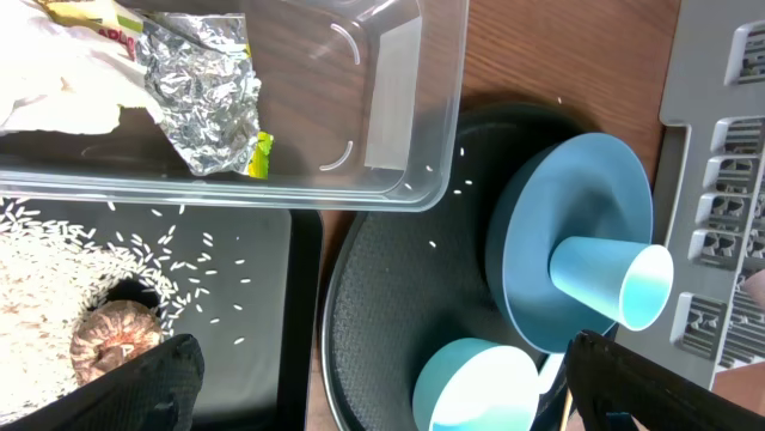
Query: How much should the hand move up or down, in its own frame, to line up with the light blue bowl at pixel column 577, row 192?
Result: down 8.0 centimetres
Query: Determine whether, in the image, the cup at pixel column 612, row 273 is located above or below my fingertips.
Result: above
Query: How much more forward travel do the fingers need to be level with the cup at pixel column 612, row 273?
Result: 20.1 centimetres
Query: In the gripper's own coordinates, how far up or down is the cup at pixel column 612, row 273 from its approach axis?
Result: down 11.4 centimetres
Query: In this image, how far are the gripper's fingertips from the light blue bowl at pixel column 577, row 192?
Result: 36.4 centimetres
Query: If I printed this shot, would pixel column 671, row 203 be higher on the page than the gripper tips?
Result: yes
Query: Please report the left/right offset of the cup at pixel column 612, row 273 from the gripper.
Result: right 19.2 centimetres
